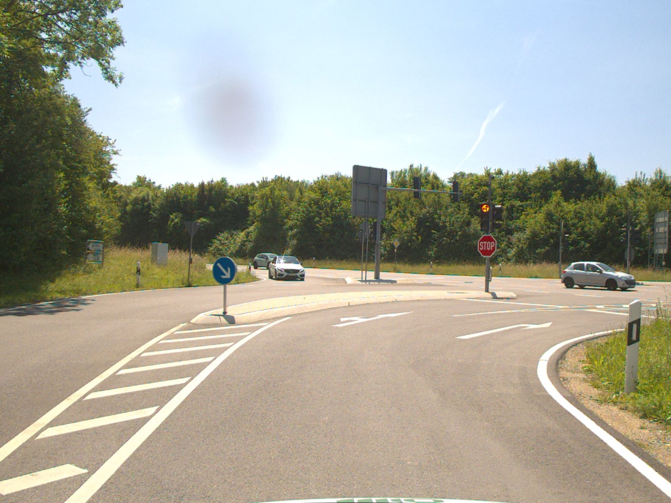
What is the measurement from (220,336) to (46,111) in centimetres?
1612

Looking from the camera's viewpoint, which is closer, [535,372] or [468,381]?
[468,381]

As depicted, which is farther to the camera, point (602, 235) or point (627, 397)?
point (602, 235)

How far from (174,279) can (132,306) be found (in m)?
11.9

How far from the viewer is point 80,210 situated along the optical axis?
97.3ft

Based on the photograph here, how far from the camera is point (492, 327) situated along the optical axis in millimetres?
14339

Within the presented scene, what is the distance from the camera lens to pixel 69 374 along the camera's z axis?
8.22 m

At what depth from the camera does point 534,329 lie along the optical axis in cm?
1402

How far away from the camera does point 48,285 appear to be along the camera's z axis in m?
24.6

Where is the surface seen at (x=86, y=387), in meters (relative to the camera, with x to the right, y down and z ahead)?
(-2.68, 1.40, 7.39)

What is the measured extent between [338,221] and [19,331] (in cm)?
6685

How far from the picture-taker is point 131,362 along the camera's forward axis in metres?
9.08

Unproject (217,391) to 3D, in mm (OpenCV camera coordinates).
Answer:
(-1241, 1406, 7177)

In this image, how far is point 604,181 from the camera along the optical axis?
75.0 metres

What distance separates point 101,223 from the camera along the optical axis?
32232 mm

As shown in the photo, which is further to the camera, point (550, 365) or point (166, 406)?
point (550, 365)

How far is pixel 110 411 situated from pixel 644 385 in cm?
548

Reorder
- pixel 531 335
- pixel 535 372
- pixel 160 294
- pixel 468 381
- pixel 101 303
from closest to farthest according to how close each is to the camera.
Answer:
pixel 468 381, pixel 535 372, pixel 531 335, pixel 101 303, pixel 160 294

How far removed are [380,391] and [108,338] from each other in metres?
6.13

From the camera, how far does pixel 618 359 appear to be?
9077 millimetres

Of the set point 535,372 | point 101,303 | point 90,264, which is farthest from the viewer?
point 90,264

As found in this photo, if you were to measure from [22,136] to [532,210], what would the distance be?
60885 mm

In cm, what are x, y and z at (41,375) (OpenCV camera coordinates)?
(-348, 140, 812)
